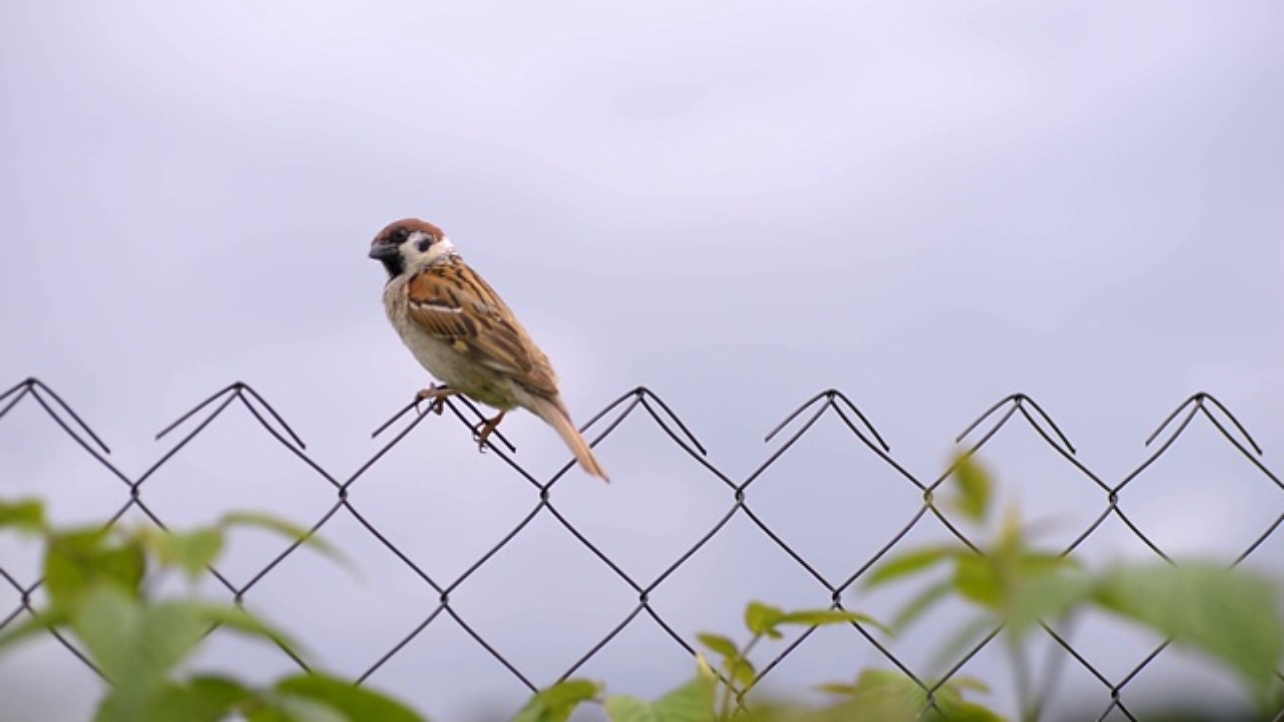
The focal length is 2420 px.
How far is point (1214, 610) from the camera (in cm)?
41.3
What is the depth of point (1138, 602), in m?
0.41
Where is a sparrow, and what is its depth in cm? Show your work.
Position in the image: (468, 333)
Endpoints: (380, 231), (602, 478)
Apparent size = √((602 − 380)² + (478 − 231)²) = 332 px
True size ≈ 13.0 cm
Distance from the camera = focal length × true size ÷ apparent size = 2420 × 13.0 ÷ 332 = 94.8 cm
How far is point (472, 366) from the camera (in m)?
0.92
